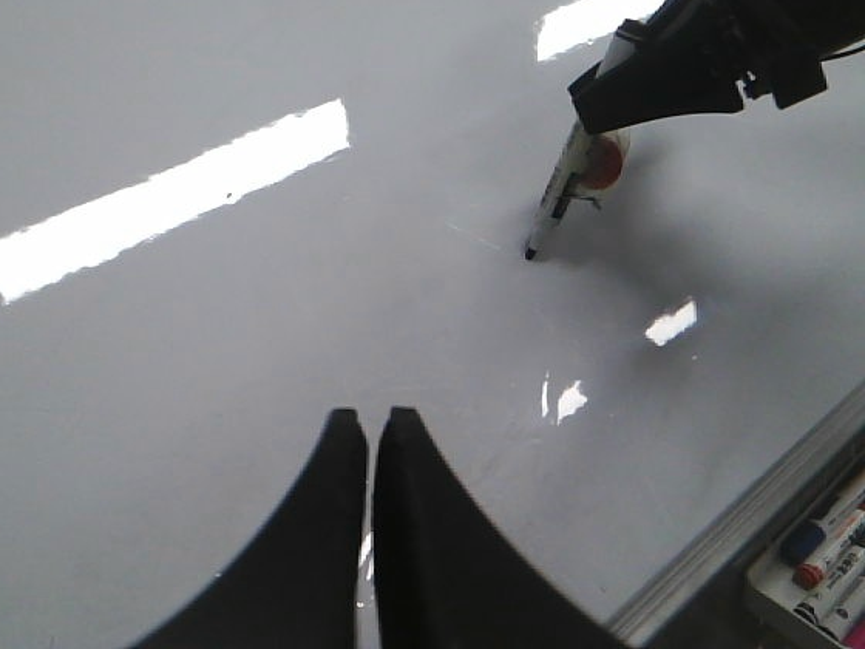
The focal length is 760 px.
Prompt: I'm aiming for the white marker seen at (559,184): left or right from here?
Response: Right

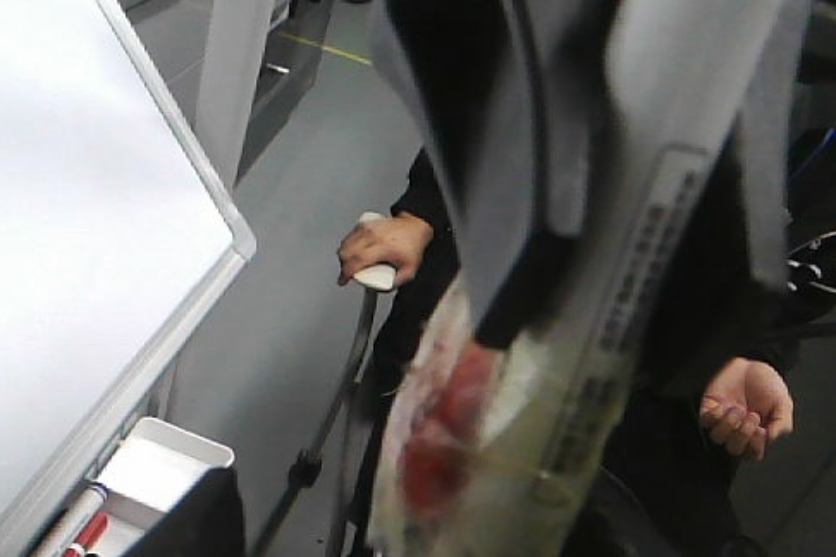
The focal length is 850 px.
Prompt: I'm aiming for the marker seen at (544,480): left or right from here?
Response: Right

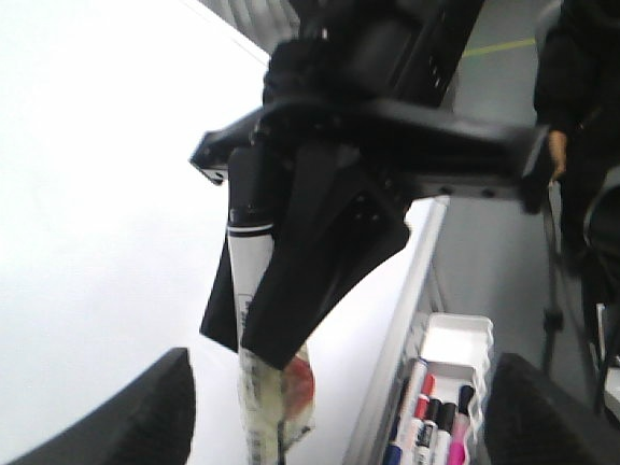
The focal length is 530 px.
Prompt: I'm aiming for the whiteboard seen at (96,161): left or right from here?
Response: Left

